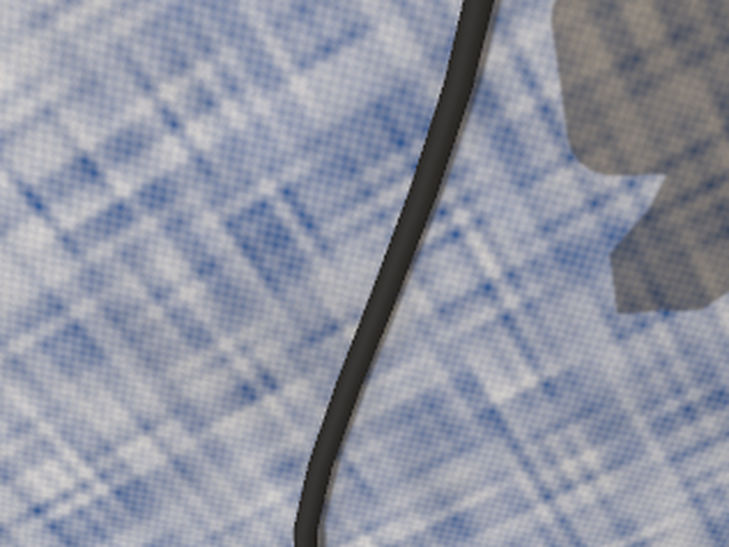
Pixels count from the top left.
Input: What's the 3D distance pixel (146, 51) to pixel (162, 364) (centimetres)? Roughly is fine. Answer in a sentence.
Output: Taking depth into account, pixel (146, 51) and pixel (162, 364) are 6 cm apart.
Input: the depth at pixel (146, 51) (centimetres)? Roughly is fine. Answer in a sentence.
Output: The distance between the lens and pixel (146, 51) is 17 cm.
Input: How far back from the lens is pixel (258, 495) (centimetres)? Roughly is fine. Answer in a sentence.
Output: The range from the camera to pixel (258, 495) is 21 cm.
